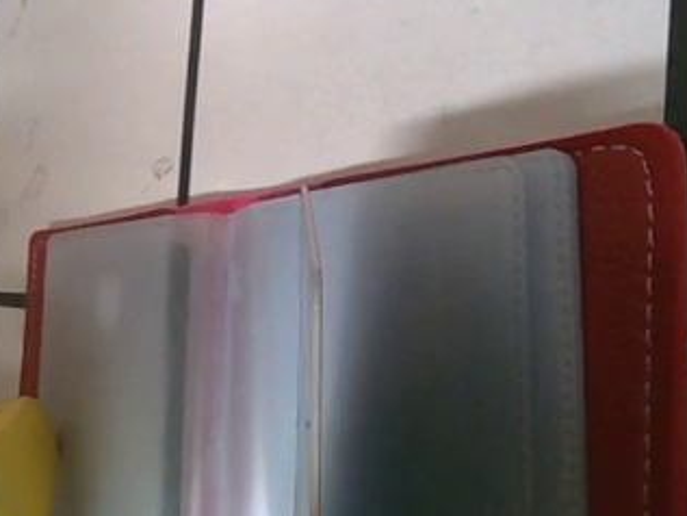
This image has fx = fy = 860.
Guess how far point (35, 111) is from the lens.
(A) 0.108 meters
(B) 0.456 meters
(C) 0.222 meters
(C)
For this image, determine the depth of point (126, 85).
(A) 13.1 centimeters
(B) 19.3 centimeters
(B)
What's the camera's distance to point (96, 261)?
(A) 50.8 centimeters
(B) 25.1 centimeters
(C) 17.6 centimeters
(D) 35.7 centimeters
(C)
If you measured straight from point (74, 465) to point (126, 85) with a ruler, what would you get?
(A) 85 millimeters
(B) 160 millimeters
(A)
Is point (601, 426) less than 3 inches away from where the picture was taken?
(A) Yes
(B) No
(B)
